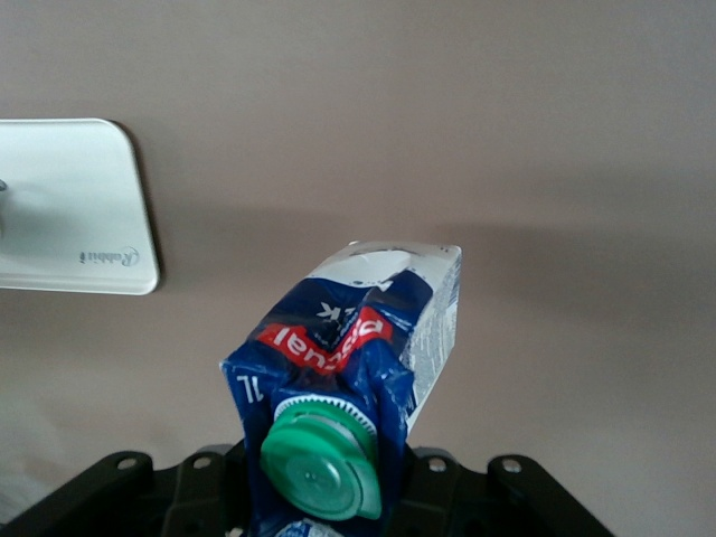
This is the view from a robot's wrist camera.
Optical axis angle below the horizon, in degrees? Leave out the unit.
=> 65
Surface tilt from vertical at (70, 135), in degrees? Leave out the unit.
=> 88
